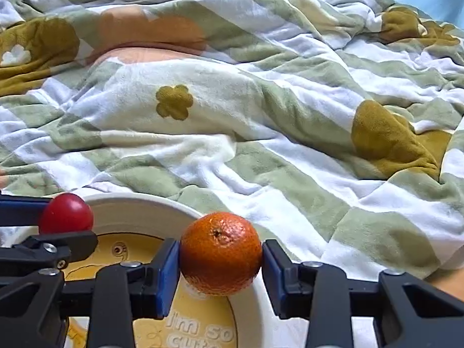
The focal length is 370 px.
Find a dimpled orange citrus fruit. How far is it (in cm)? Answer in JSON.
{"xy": [220, 248], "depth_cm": 12.7}
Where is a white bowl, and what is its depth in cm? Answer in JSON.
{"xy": [153, 216], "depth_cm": 25.2}
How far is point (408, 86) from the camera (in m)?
0.68
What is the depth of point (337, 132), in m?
0.56
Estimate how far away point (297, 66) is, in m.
0.66
